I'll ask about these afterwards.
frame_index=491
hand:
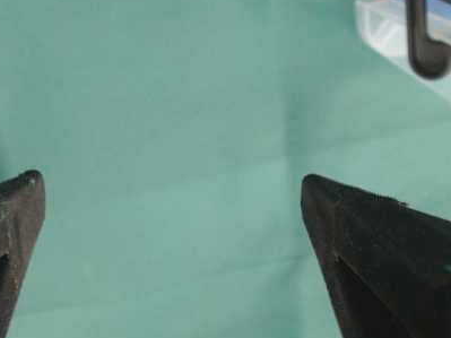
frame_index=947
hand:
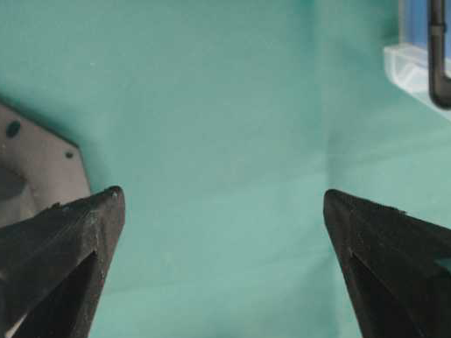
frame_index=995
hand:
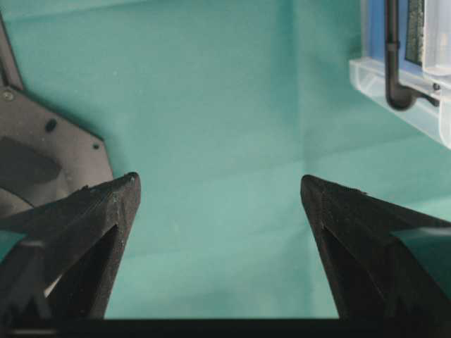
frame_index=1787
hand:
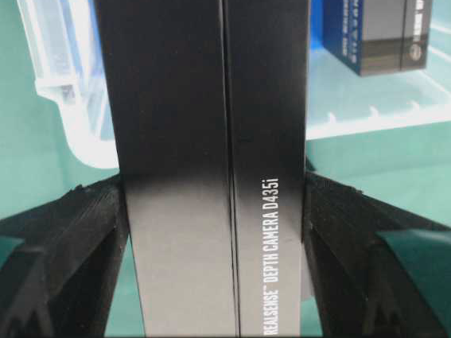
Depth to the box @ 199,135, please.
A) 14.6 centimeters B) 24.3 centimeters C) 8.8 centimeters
A
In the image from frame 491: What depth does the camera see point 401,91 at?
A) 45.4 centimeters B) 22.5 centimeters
A
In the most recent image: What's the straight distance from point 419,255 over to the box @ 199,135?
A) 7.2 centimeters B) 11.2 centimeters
A
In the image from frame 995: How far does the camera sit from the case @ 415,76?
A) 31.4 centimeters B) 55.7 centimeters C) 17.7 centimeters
A
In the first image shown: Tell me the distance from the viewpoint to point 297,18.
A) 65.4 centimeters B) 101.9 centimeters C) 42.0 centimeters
C
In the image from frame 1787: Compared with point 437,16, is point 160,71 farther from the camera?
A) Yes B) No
B
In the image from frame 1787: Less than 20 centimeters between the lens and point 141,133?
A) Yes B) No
A
